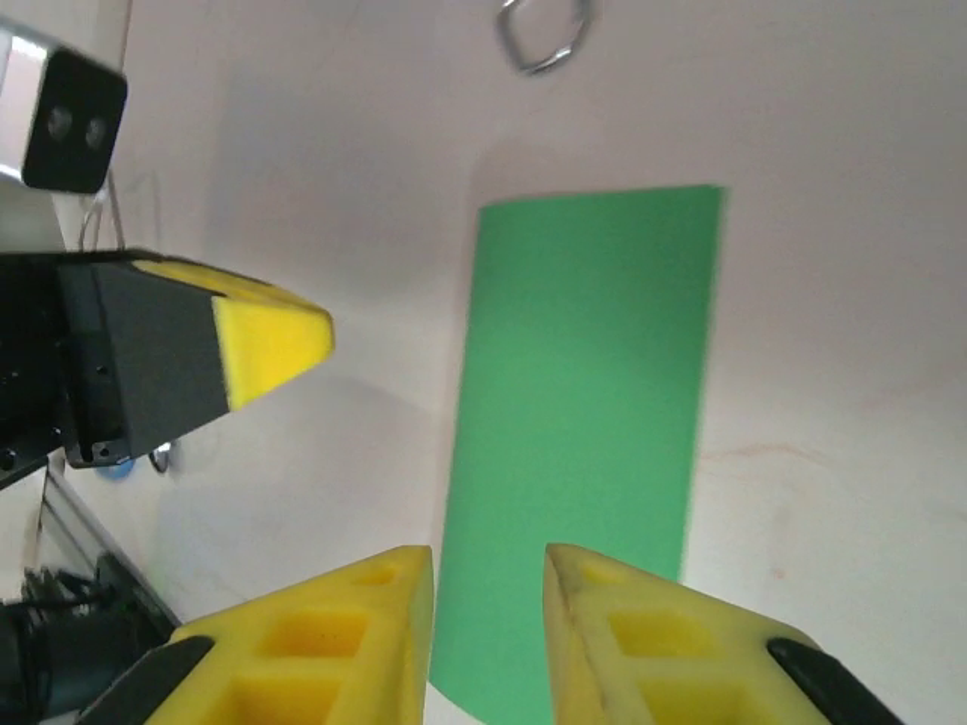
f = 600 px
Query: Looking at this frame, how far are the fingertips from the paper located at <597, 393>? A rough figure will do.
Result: about 0.12 m
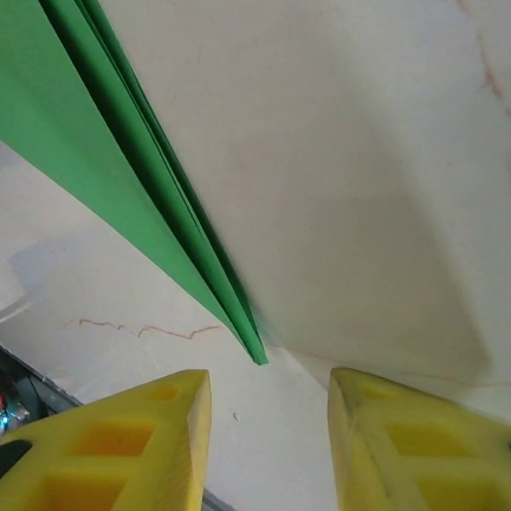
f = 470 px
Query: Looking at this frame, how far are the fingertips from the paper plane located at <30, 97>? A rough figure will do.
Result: about 0.10 m
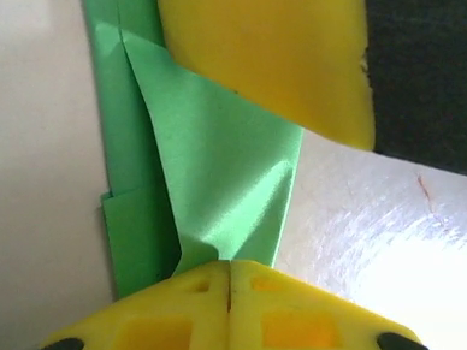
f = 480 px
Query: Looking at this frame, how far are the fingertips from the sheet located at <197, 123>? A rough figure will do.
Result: about 0.03 m
